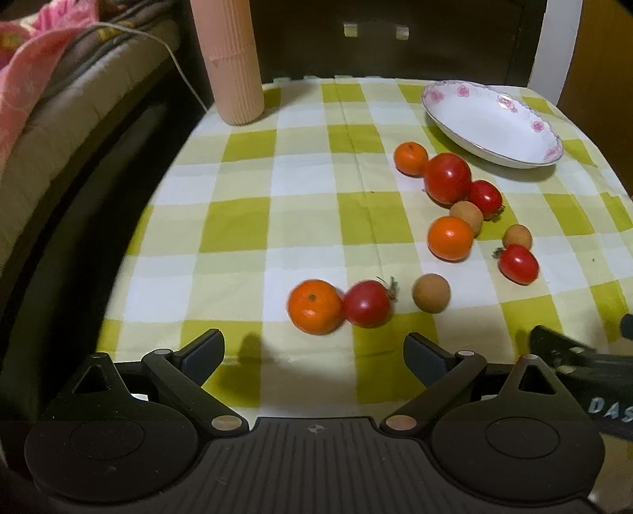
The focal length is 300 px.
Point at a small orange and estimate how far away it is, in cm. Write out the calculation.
Location: (315, 304)
Edges: (314, 279), (314, 334)
Size in pixels = 334 - 279 = 55 px
Actual size ≈ 3.2 cm
Depth = focal length * actual size / size in pixels = 300 * 3.2 / 55 = 17.5 cm
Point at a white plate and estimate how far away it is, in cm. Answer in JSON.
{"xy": [491, 123], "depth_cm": 29.2}
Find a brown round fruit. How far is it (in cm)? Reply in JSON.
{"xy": [431, 290], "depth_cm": 17.1}
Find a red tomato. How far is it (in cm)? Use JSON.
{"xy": [447, 174], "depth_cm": 21.0}
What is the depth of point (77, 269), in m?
0.185
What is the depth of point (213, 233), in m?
0.225
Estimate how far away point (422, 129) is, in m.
0.296
